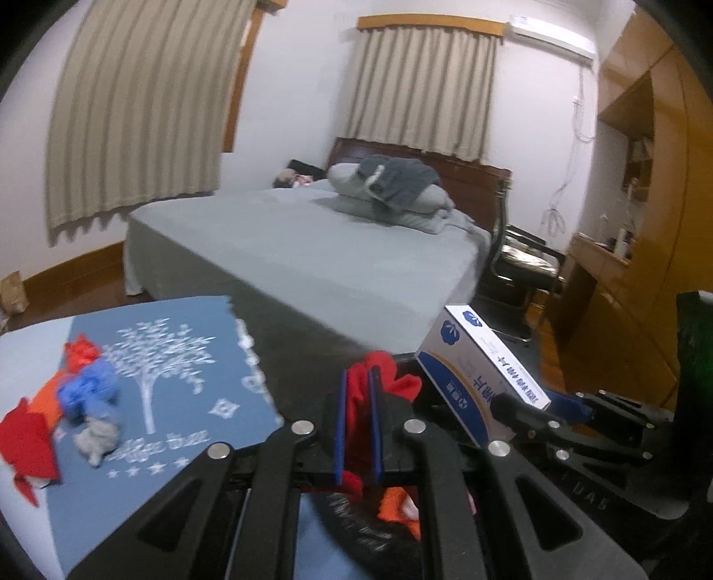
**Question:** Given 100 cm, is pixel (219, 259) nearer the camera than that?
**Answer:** yes

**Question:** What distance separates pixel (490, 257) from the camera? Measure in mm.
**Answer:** 1502 mm

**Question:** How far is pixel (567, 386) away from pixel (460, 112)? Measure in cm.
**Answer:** 227.5 cm

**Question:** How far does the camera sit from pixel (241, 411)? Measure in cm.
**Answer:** 27.1 cm

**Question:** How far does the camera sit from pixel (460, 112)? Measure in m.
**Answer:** 1.841 m

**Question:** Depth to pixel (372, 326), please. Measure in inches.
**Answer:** 22.8 in

